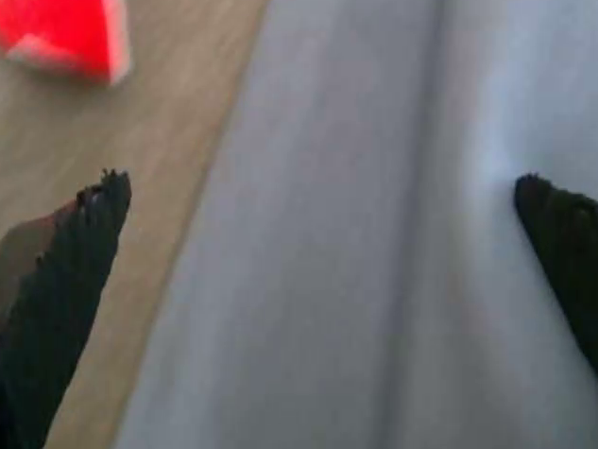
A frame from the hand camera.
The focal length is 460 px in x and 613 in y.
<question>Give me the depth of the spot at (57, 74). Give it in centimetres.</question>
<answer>23.3 cm.</answer>
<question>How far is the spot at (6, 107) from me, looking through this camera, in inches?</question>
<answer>8.5 in.</answer>
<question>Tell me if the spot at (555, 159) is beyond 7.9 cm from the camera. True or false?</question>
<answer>True.</answer>
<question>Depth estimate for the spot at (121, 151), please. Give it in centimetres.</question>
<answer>25.3 cm.</answer>
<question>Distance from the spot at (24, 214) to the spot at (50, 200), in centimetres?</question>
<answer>1.3 cm.</answer>
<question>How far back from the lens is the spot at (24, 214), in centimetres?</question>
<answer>21.9 cm.</answer>
